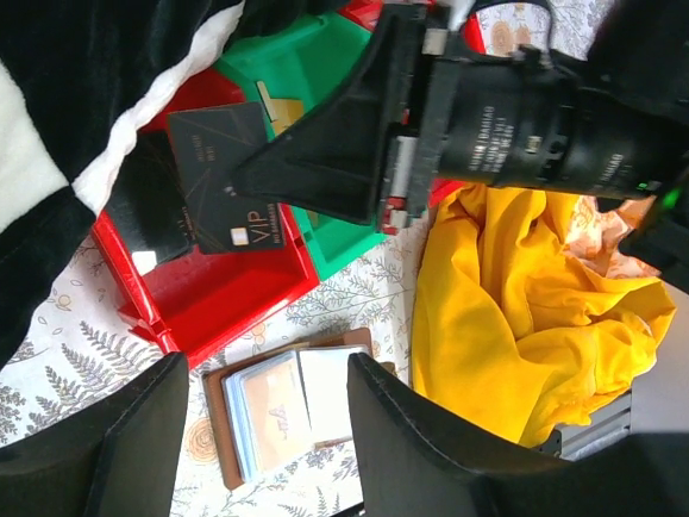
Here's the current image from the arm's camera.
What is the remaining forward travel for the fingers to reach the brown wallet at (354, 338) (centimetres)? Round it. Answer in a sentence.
For the fingertips to be even with the brown wallet at (354, 338), the arm must advance 18 centimetres.
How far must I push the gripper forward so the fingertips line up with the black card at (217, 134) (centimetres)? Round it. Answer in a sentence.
Depth-wise, along the approach, the black card at (217, 134) lies in front of the fingers by 17 centimetres.
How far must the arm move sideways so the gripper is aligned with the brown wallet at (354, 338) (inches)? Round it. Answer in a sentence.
The left-right offset of the brown wallet at (354, 338) with respect to the end effector is 3 inches right.
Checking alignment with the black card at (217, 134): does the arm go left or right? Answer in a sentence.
Relative to the gripper, the black card at (217, 134) is on the left.
